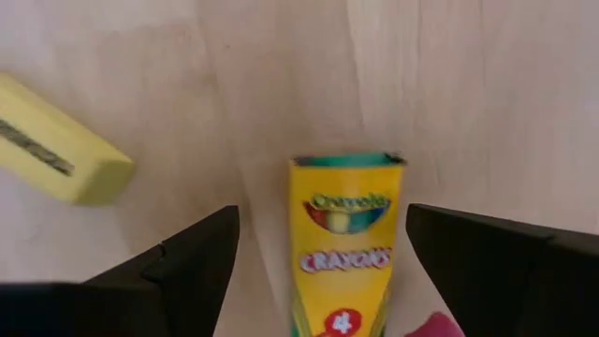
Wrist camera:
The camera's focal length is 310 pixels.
[request] If the end effector should aim straight at the yellow crayon box at pixel (345, 245), what in-plane move is needed, in centimeters? Return JSON. Positive means left and up.
[reply] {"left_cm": -0.4, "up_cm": -0.1}
[request] Tell me how far into the scene the yellow crayon box at pixel (345, 245) sits, measured from the camera. Report lengths in centimeters. Return JSON.
[reply] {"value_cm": 9.6}
